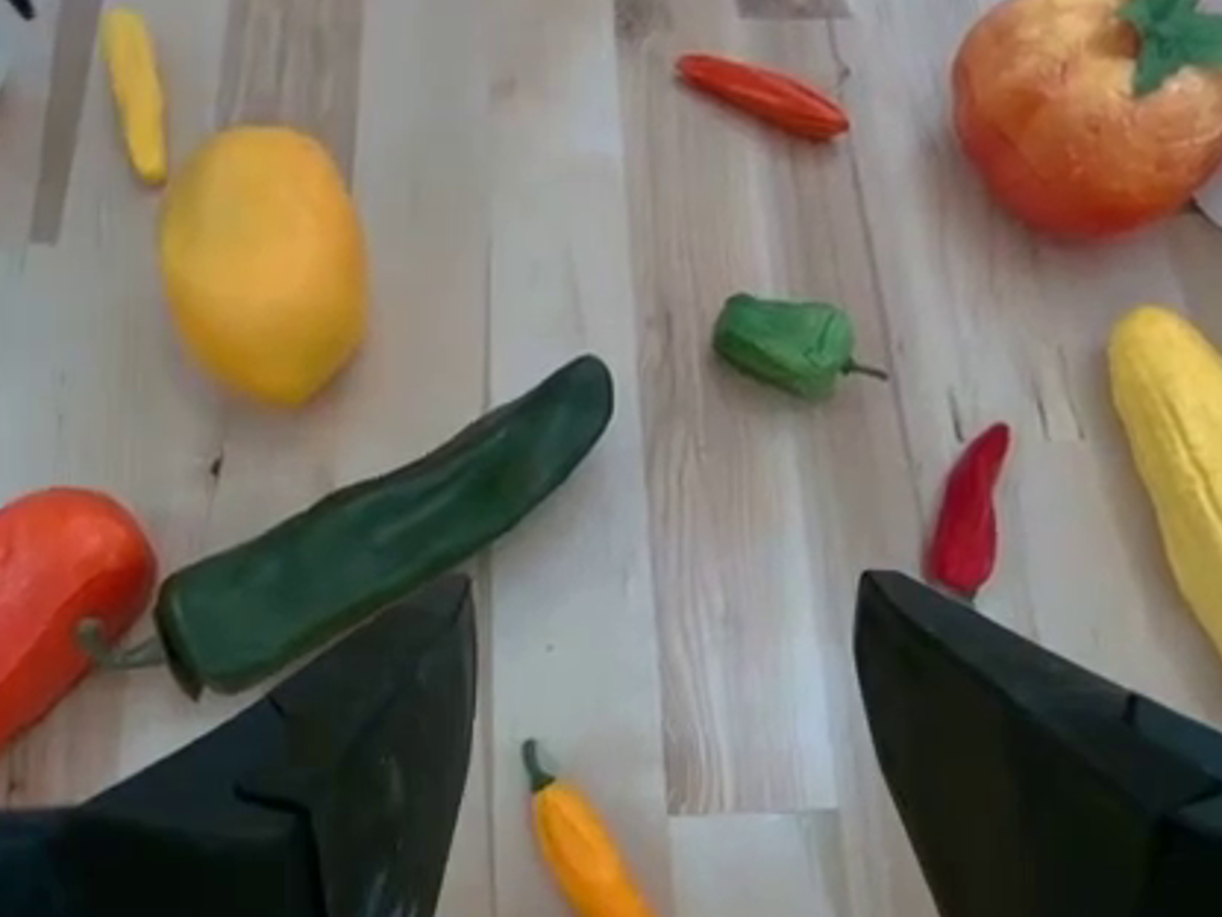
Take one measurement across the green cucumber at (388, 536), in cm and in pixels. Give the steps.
Actual span ~ 13.3 cm
Edges: (145, 666), (609, 419)
Span in the image = sqrt((609 - 145)**2 + (666 - 419)**2) = 526 px
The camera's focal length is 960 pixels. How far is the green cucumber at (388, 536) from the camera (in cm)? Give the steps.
Depth = focal length * actual span / span in the image = 960 * 13.3 / 526 = 24.3 cm
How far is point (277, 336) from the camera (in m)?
0.24
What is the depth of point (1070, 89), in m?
0.26
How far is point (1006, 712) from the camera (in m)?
0.07
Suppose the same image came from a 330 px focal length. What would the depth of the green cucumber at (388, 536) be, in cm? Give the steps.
Depth = focal length * actual span / span in the image = 330 * 13.3 / 526 = 8.3 cm
